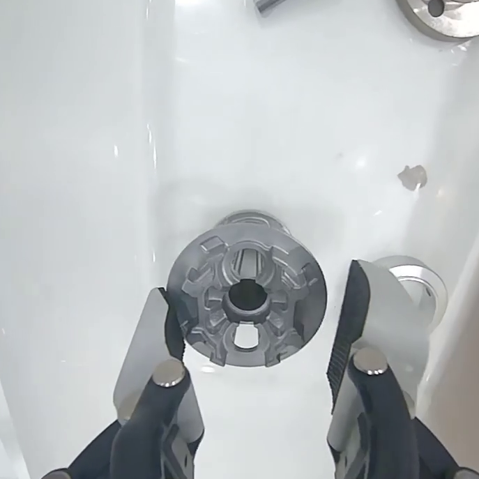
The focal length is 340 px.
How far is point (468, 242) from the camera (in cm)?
17.5
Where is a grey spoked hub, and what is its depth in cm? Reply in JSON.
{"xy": [248, 309], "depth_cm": 11.6}
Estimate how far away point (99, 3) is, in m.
0.12
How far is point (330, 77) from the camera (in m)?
0.14
